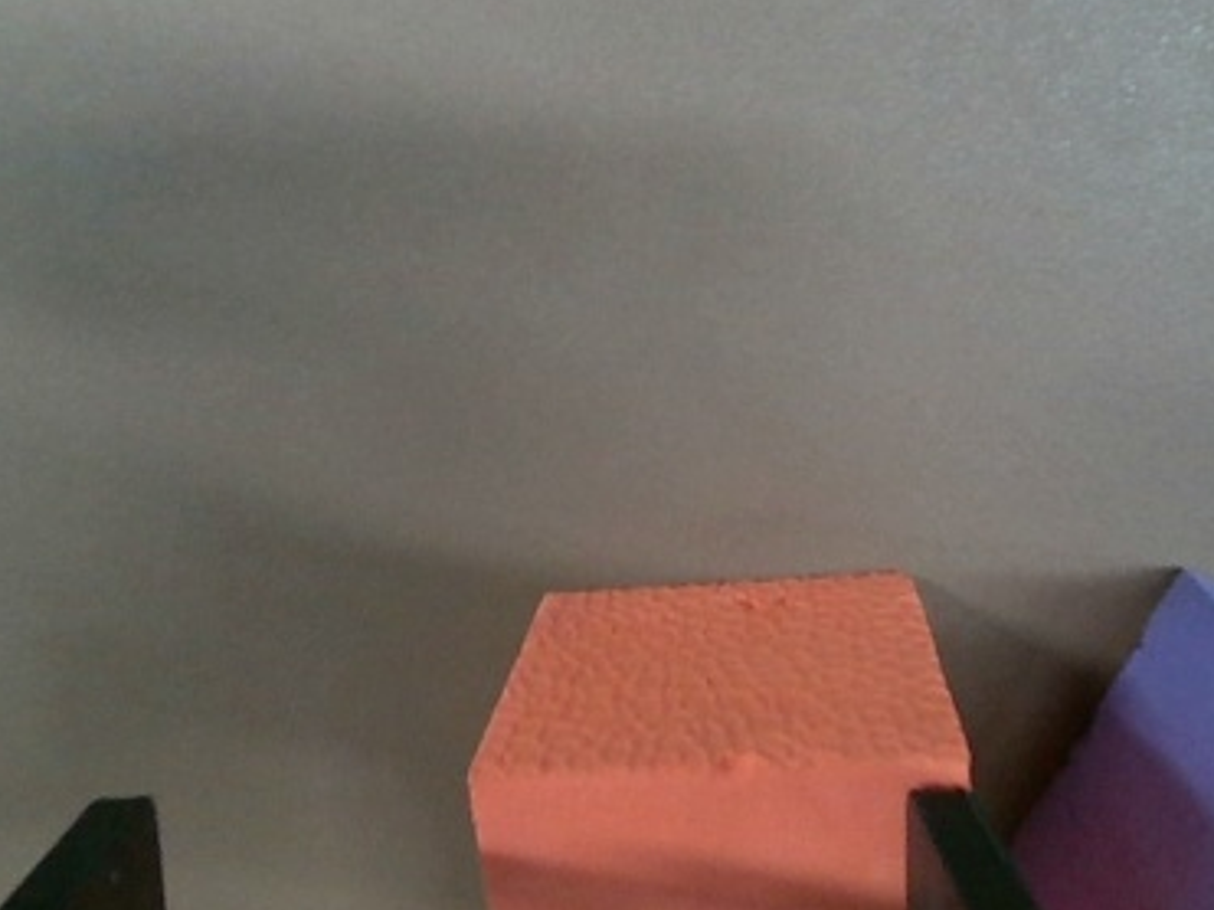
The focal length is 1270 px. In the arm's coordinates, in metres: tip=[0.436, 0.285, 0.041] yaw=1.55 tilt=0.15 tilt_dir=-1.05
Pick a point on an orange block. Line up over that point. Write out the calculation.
Orange block: at (701, 757)
Spot straight below the gripper: (536, 813)
Gap right in the picture: about 0.022 m
Gap up in the picture: about 0.013 m
Picture right, in the arm's axes = (cos(yaw), sin(yaw)) = (cos(1.55), sin(1.55)) = (0.021, 1.000)
Picture up, in the arm's axes = (-sin(yaw), cos(yaw)) = (-1.000, 0.021)
Move = gap right * picture right + gap up * picture up = 0.022 * (0.021, 1.000) + 0.013 * (-1.000, 0.021) = (-0.013, 0.022) m
Target = tip + move = (0.436, 0.285) + (-0.013, 0.022) = (0.423, 0.307) m
Distance to move = sqrt((-0.013)^2 + 0.022^2) = 0.026 m
Lined up already (within 0.02 m)? 0.026 >= 0.02, so no
